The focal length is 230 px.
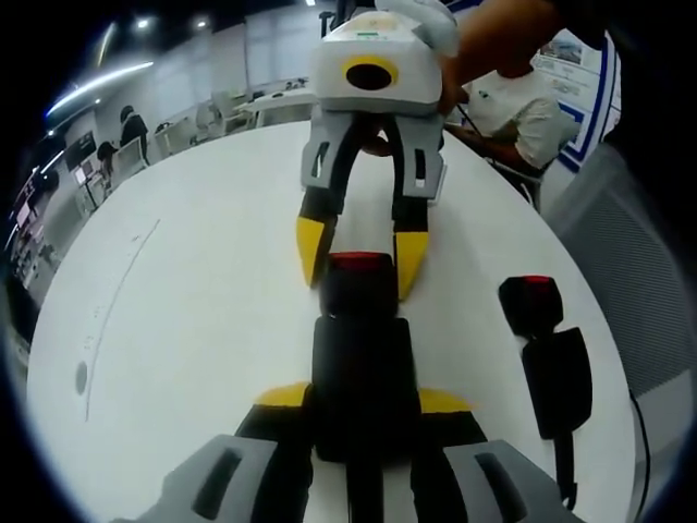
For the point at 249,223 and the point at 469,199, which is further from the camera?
the point at 469,199

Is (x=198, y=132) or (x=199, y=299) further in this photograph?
(x=198, y=132)

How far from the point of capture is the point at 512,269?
188 mm

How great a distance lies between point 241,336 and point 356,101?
17.3 cm

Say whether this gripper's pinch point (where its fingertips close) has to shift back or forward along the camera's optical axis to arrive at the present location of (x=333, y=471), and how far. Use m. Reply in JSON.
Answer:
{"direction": "back", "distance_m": 0.025}

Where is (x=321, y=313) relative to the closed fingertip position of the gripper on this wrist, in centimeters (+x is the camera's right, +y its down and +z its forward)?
(-2.8, -3.6, 3.3)

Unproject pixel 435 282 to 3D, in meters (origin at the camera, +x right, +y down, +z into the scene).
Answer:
(0.059, 0.003, 0.175)

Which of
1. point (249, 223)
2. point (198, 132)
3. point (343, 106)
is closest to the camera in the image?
point (343, 106)

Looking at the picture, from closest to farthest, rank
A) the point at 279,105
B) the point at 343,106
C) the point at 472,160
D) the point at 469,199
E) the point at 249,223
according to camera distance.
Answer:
the point at 343,106, the point at 249,223, the point at 469,199, the point at 472,160, the point at 279,105

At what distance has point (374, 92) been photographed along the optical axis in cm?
10.5

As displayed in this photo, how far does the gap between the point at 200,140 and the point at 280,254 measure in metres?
4.021

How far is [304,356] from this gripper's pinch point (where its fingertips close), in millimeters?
44

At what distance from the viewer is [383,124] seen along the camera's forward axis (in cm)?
15.1

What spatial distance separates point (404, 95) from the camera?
0.341ft

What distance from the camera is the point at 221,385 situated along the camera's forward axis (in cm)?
11.7

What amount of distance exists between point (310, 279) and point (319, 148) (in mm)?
95

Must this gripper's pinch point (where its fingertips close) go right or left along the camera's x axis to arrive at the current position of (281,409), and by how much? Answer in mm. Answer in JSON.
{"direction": "left", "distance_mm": 35}

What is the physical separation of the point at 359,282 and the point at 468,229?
151 millimetres

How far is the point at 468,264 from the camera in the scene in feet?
0.621

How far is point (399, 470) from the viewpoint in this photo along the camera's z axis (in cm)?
9.2

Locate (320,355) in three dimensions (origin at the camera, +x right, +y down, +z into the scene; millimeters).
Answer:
(-19, 38, 108)

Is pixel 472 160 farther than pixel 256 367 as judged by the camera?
Yes

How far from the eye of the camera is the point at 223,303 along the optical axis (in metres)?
0.156

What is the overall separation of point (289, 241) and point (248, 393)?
0.438 feet

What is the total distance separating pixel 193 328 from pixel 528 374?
24.8 cm

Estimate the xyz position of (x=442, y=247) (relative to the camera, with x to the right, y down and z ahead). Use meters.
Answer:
(0.076, -0.028, 0.201)

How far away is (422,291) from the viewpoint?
6.67 inches
